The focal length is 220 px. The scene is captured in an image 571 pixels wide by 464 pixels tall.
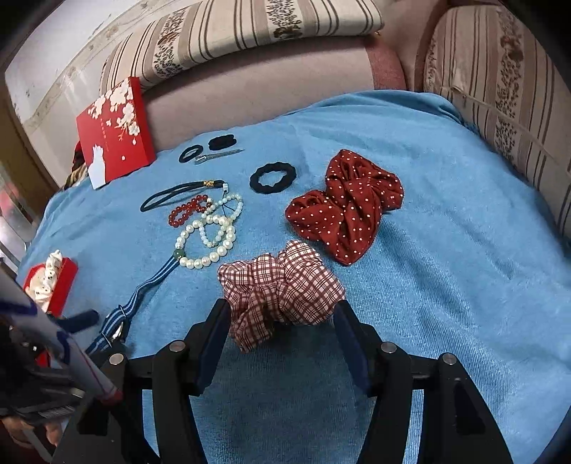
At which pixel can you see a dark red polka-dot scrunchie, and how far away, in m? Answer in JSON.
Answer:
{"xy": [346, 210], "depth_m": 0.155}

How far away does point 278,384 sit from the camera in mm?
123

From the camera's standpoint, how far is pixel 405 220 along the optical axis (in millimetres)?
172

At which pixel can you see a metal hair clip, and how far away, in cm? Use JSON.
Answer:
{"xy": [213, 156], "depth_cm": 32.6}

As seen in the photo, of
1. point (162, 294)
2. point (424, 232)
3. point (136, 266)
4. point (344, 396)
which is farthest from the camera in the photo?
point (136, 266)

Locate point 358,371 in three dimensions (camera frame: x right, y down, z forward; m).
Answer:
(0.030, 0.049, 0.072)

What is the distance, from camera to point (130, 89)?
11.85 inches

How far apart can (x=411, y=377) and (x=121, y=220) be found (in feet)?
1.275

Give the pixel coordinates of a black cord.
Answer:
(172, 192)

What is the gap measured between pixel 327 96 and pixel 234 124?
0.736 ft

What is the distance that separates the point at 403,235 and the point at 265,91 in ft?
1.419

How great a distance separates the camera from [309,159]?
0.833 feet

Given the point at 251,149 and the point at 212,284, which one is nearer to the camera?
the point at 212,284

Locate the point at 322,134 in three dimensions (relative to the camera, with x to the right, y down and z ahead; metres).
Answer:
(0.061, -0.168, 0.298)

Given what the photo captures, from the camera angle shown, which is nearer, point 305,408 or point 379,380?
point 379,380

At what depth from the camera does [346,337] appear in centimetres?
9.2

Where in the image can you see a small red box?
(49, 282)

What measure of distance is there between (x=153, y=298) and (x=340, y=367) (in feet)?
0.582

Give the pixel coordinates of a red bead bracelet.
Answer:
(189, 210)

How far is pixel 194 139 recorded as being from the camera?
442 millimetres

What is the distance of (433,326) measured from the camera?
0.382ft

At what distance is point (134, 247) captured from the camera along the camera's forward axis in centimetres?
23.5

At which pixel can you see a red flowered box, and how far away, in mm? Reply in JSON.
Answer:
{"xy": [114, 132], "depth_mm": 352}
